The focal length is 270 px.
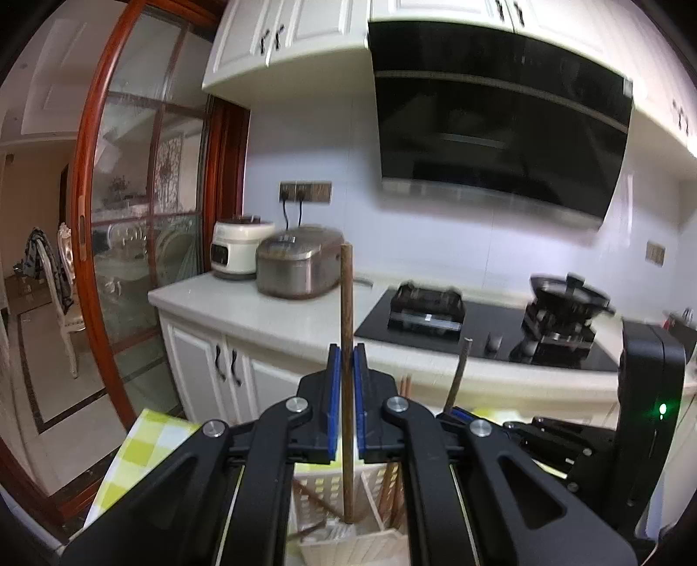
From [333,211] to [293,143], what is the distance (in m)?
0.385

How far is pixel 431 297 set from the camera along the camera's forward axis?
2.489 feet

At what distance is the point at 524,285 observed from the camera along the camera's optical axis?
3.031 ft

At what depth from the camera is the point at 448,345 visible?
1.976ft

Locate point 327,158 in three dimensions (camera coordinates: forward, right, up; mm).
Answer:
(1062, -86, 549)

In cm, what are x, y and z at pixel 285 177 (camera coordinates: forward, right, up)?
(114.5, -28.9, 50.3)

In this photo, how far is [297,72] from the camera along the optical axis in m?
0.743

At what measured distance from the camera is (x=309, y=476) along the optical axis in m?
0.214

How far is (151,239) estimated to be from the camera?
91.2cm

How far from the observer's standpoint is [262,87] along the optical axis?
85.8 centimetres

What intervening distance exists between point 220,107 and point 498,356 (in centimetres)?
151.6

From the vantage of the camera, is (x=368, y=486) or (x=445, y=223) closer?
(x=368, y=486)

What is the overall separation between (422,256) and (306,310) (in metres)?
0.532

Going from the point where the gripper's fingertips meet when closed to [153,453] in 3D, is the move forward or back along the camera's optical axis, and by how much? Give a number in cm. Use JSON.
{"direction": "forward", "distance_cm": 17.3}

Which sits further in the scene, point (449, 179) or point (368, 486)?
point (449, 179)

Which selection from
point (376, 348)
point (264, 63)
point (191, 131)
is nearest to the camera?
point (376, 348)

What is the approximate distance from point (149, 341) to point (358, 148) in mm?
1253

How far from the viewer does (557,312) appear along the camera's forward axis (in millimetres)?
598

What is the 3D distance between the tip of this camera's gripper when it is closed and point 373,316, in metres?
0.615

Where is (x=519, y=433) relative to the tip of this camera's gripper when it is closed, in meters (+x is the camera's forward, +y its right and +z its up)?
(0.001, 0.113, -0.062)

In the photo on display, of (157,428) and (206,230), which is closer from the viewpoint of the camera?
(157,428)

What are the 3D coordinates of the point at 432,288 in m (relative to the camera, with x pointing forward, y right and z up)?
(0.840, 0.272, -0.004)

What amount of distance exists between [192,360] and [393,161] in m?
0.987

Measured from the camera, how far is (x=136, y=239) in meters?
0.834

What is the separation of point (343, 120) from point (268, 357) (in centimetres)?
96.9

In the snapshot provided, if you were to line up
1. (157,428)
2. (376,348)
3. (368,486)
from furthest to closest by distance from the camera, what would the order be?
(376,348) > (157,428) > (368,486)

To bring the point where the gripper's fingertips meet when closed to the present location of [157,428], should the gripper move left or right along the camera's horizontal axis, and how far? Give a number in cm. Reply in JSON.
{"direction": "left", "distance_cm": 36.1}
